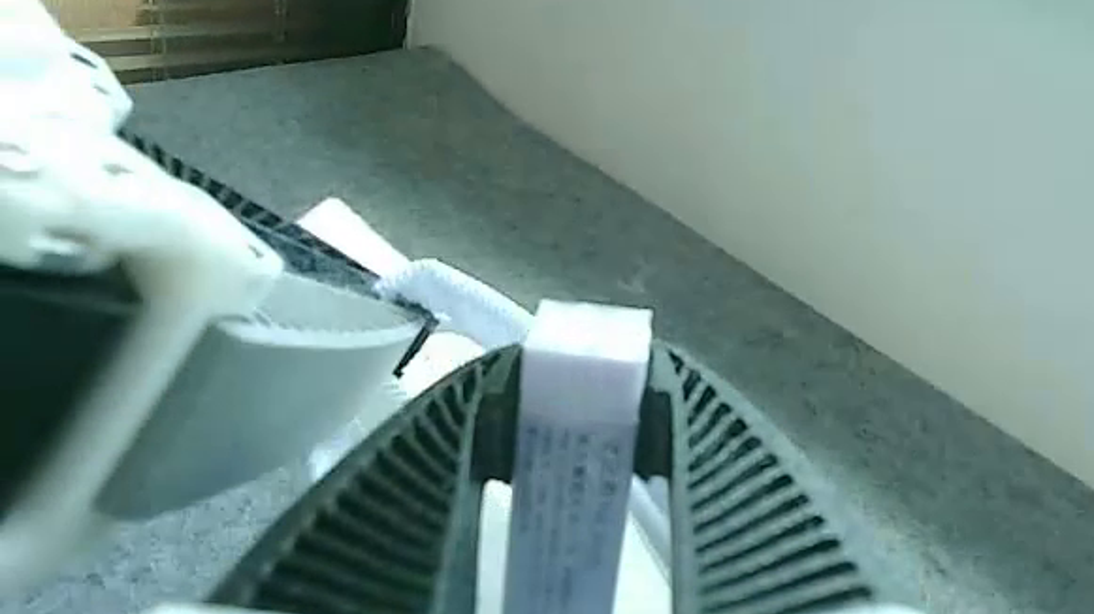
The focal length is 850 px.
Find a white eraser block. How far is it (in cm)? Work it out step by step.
Position in the image: (567, 481)
Endpoints: (513, 478), (630, 489)
Size in pixels = sqrt((630 - 513)^2 + (489 - 478)^2) = 118 px
Actual size: about 1.6 cm
Depth = focal length * actual size / size in pixels = 850 * 1.6 / 118 = 11.5 cm
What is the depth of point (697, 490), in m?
0.096
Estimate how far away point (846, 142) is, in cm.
46.7
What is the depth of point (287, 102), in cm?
59.5
